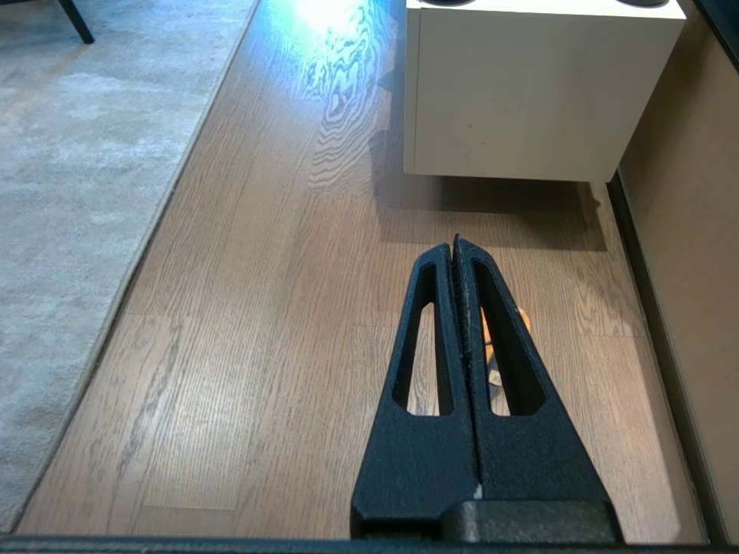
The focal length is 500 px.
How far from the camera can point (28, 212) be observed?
3.299 feet

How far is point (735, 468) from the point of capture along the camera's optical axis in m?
0.573

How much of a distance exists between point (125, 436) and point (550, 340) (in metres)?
0.670

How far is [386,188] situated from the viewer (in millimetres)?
1026

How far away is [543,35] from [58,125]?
1061 mm

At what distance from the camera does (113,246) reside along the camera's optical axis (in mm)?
947

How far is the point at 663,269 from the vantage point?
2.497 ft

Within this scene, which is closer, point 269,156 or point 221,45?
point 269,156

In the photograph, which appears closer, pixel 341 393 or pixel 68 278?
pixel 341 393

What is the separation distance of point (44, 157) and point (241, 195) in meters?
0.445

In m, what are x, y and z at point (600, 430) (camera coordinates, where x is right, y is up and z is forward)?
(0.348, -0.231, 0.713)

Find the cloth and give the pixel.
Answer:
(486, 332)

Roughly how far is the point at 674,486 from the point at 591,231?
483 millimetres

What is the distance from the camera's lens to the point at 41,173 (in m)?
1.070

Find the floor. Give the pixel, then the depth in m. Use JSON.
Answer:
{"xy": [265, 347], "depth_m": 0.818}

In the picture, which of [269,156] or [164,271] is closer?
[164,271]

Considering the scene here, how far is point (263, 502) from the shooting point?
0.678 meters

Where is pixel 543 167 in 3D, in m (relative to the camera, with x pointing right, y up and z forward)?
(0.308, 0.196, 0.851)

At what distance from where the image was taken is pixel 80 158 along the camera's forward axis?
109.6 cm
